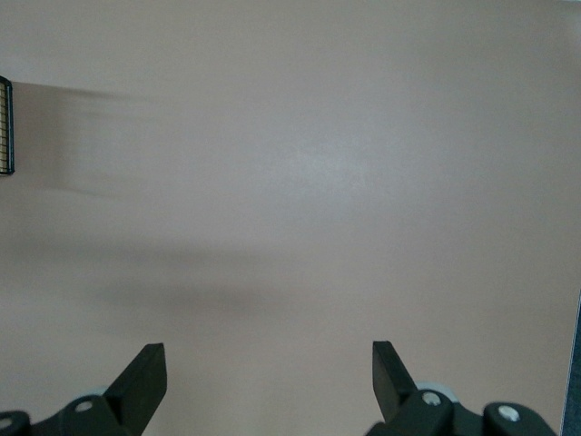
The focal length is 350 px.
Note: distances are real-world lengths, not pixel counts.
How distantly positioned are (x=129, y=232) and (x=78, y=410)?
0.552 m

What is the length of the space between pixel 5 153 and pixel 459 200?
78.4 cm

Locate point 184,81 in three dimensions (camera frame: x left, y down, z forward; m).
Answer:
(0.184, -0.236, 0.597)

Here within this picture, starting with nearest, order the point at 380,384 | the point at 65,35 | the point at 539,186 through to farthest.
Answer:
the point at 380,384 → the point at 65,35 → the point at 539,186

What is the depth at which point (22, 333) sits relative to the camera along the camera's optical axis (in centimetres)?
60.5

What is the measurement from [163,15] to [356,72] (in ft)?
1.119

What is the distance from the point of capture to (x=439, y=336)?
2.124 ft

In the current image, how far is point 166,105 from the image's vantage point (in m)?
0.598

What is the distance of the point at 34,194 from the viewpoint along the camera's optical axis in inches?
23.36

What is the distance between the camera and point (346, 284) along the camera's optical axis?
63.2 centimetres

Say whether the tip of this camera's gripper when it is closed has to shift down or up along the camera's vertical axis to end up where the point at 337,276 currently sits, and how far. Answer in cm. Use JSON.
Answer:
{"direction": "down", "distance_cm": 4.3}

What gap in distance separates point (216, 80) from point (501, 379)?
75.6 cm

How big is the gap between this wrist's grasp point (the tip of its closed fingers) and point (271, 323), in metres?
0.484

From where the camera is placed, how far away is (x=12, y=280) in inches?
23.60

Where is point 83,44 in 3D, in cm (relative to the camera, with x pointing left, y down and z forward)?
(35.1, -29.5, 58.4)

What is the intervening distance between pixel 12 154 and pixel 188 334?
426mm

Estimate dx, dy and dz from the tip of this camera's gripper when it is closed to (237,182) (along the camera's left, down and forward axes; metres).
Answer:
(0.085, -0.125, 0.447)

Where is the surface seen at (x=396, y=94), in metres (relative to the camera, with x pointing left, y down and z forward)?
(-0.182, -0.219, 0.617)

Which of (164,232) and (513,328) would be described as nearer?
(164,232)

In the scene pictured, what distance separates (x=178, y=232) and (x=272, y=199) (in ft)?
0.572

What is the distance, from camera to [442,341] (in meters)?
0.648

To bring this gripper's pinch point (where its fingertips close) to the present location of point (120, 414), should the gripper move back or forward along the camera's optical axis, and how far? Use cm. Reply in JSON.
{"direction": "back", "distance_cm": 5.1}

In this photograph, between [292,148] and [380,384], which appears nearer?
[380,384]

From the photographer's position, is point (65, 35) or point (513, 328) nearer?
point (65, 35)

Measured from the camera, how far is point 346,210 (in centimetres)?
62.4

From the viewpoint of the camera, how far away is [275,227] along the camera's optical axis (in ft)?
2.031

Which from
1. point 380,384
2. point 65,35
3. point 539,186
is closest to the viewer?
point 380,384
